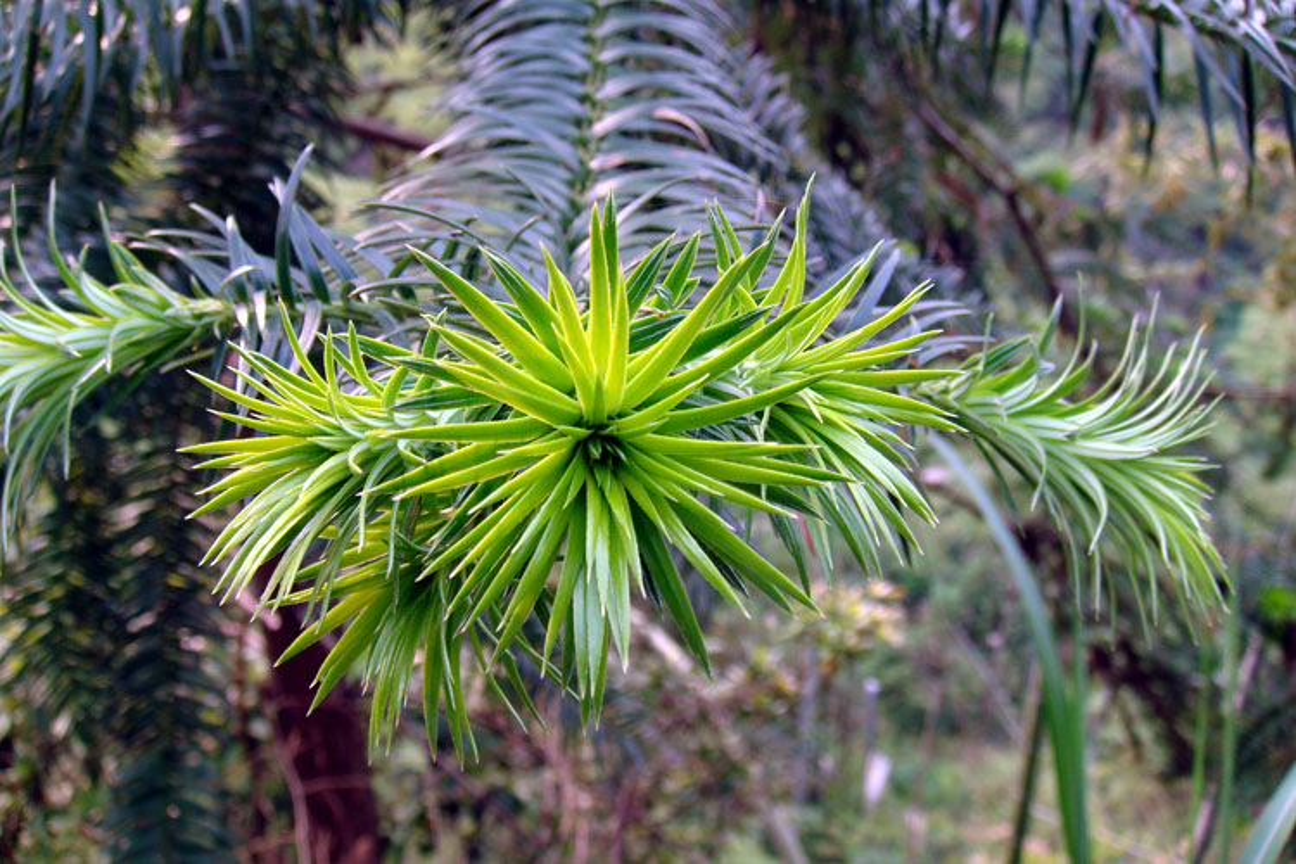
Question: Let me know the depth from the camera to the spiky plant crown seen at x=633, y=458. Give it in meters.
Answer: The spiky plant crown seen at x=633, y=458 sits about 0.249 m away.

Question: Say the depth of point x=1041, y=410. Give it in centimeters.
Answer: The depth is 36.1 cm.

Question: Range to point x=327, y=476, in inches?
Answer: The depth is 10.3 in.

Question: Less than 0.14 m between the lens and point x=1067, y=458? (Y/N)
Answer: N

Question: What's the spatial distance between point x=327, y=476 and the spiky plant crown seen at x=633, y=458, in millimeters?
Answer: Somewhere around 77 mm.

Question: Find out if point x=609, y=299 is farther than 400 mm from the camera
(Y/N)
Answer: N

